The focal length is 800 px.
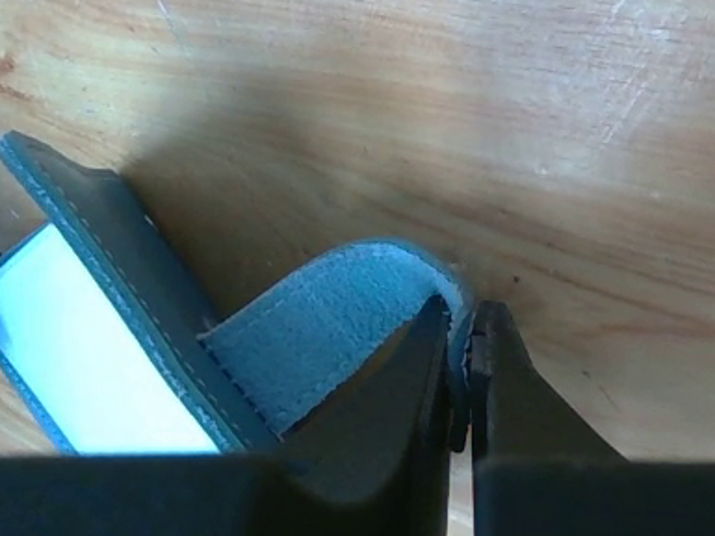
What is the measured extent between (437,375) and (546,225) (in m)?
0.041

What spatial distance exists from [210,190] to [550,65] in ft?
0.304

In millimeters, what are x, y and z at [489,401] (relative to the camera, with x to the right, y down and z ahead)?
(16, 16, 95)

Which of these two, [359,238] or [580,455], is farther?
[359,238]

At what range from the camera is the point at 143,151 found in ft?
0.646

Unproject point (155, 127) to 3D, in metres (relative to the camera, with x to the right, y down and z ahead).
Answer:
(-0.045, -0.032, 0.190)

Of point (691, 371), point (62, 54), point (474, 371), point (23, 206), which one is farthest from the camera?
point (23, 206)

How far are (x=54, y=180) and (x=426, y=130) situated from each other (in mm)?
85

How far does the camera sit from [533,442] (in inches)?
3.19

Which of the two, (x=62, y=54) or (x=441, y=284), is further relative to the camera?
(x=62, y=54)

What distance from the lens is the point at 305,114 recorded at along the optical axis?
0.158 meters

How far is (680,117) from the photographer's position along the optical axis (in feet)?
0.361

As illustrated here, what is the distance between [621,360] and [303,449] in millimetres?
75

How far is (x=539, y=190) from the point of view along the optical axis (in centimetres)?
13.1

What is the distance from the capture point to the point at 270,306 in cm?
17.2

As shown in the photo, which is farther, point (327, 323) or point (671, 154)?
point (327, 323)

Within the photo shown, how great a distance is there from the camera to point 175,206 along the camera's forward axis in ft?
0.651

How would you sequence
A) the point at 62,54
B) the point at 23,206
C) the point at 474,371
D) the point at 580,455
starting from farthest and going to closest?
the point at 23,206 → the point at 62,54 → the point at 474,371 → the point at 580,455

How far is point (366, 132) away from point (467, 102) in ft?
0.079

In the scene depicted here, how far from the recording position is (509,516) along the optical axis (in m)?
0.033

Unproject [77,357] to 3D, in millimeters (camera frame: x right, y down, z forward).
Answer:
(-68, 21, 214)

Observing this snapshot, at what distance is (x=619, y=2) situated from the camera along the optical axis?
108 millimetres
